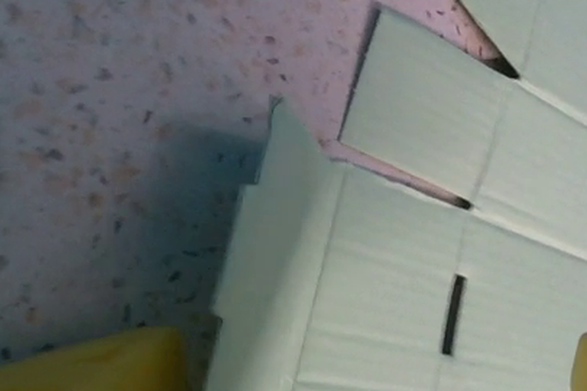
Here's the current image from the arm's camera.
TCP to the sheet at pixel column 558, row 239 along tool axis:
7.6 cm
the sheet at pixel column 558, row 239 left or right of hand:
right
